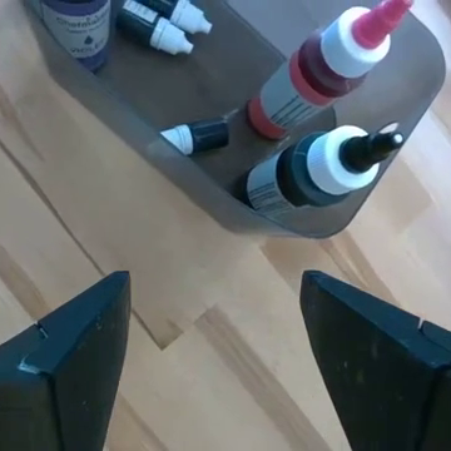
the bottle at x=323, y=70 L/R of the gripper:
Right
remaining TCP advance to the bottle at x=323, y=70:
0.110 m
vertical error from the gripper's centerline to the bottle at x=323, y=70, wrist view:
Up 0.057 m
